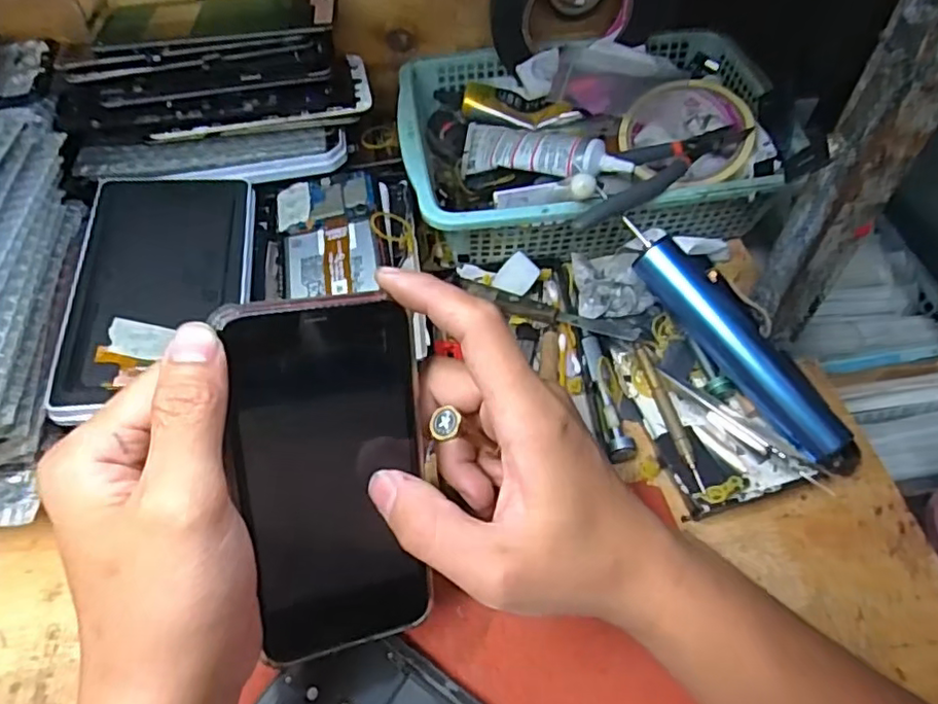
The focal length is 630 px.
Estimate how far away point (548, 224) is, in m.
0.429
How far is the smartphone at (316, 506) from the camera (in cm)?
25.7
